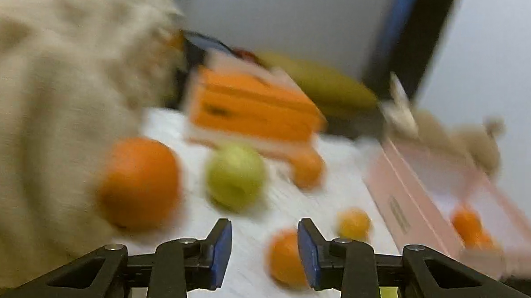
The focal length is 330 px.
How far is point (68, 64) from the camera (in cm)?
12.2
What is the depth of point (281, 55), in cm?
172.7
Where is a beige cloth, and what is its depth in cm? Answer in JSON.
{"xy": [33, 65], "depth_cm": 10.8}
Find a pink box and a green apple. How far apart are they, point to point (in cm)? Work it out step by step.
Pink box: at (416, 184), depth ≈ 32.2 cm
Green apple: at (235, 178), depth ≈ 27.9 cm
Gap in the image plane ≈ 18.4 cm
Depth gap = 32.2 - 27.9 = 4.3 cm
Total distance = √(gap in the image plane² + depth gap²) = √(18.4² + 4.3²) = 18.9 cm
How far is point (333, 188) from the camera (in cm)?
38.9
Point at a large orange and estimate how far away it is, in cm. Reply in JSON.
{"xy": [139, 190], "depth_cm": 21.8}
